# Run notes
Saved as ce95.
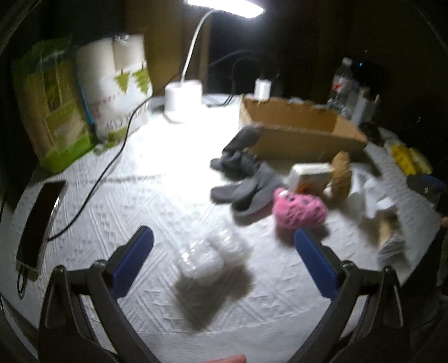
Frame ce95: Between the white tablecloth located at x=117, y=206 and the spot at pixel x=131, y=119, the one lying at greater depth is the spot at pixel x=131, y=119.
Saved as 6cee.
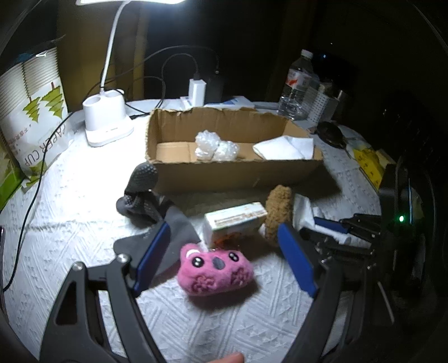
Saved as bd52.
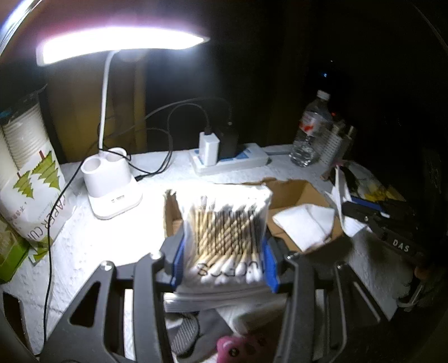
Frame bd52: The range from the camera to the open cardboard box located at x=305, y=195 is 31.2 centimeters.
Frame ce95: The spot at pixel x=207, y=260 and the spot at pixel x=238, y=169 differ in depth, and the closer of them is the spot at pixel x=207, y=260.
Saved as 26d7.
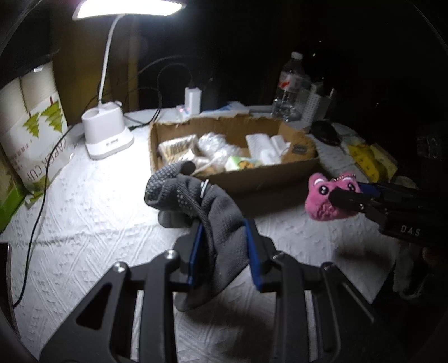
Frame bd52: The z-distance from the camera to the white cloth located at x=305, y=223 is 25.5 centimeters.
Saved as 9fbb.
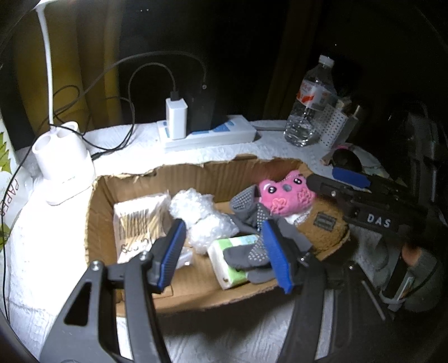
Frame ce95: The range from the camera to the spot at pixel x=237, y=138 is 23.1 centimeters.
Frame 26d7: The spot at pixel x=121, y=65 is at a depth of 35.2 centimeters.
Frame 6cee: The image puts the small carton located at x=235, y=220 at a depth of 16.4 centimeters.
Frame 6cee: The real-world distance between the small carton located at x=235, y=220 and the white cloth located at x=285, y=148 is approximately 17.2 centimeters.
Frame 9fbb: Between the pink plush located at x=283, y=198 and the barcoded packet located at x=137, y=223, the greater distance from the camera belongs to the pink plush.
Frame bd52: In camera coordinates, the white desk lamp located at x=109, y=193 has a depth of 26.4 centimeters.
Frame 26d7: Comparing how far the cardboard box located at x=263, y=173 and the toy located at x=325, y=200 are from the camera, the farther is the cardboard box.
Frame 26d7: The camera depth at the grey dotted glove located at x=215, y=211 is 11.3 centimeters.
